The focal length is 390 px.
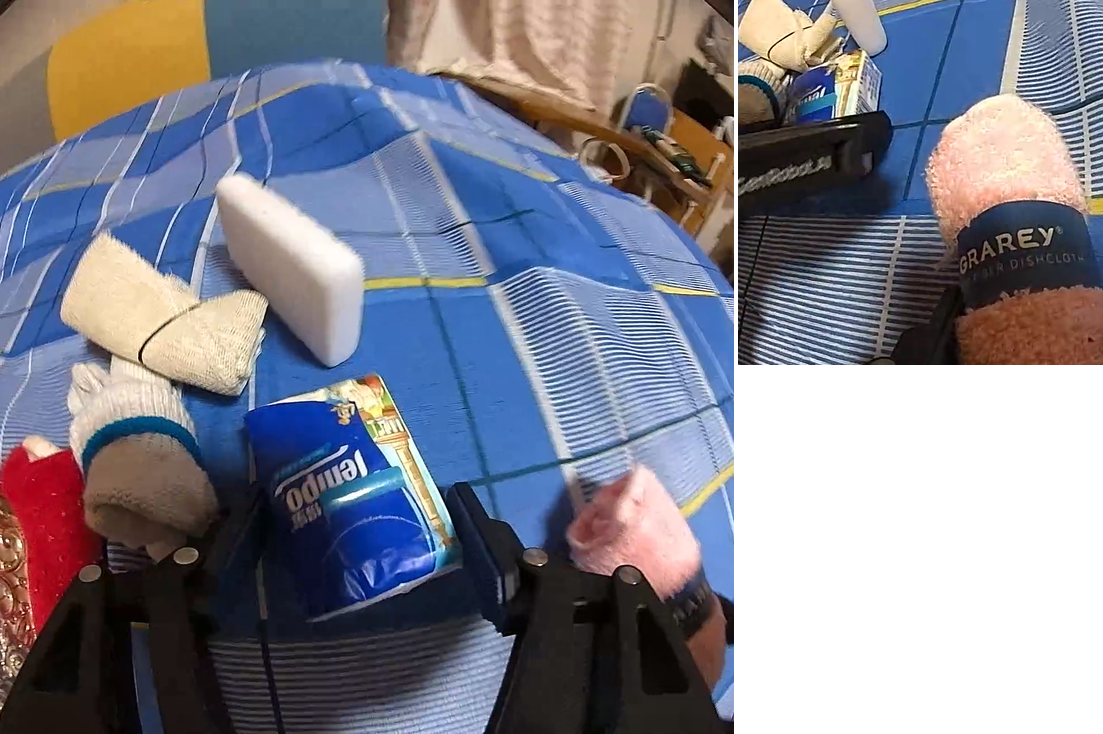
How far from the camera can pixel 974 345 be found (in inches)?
3.53

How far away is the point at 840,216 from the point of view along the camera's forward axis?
18.9cm

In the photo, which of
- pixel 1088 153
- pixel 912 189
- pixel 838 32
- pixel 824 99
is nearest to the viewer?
pixel 1088 153

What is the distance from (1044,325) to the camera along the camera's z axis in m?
0.083

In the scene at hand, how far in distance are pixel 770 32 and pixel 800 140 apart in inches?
7.90

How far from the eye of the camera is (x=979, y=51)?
20.4 centimetres

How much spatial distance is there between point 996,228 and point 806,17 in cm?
25.0

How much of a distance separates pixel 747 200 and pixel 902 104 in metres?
0.123

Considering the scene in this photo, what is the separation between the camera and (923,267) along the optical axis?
15.4cm

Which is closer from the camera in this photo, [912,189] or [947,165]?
[947,165]

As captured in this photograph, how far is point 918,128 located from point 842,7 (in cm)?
9.3

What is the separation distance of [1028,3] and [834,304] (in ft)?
0.639

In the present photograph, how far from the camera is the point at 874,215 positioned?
0.179m

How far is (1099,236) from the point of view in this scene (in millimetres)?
126

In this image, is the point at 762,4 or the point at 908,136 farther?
the point at 762,4

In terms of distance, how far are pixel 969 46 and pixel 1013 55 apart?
30mm

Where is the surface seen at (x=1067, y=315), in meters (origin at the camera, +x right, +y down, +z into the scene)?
(0.034, 0.032, 0.083)

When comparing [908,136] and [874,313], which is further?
[908,136]

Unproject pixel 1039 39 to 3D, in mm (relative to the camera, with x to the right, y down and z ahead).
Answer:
(60, -77, 188)

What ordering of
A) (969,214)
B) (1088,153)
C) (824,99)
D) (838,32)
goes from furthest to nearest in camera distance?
(838,32) → (824,99) → (1088,153) → (969,214)

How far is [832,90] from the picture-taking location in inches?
7.83

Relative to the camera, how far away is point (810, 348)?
16.0cm

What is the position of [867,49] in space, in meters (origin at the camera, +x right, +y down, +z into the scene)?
(-0.038, -0.085, 0.240)
